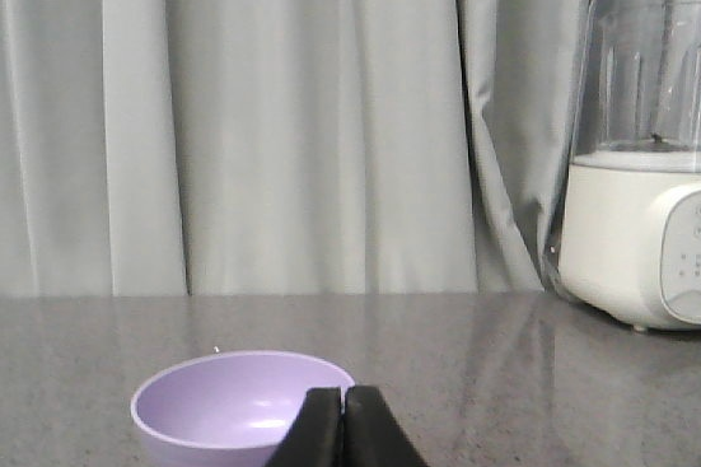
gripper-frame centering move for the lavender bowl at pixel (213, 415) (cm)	left: 9, down: 17
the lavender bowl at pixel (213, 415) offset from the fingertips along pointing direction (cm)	27
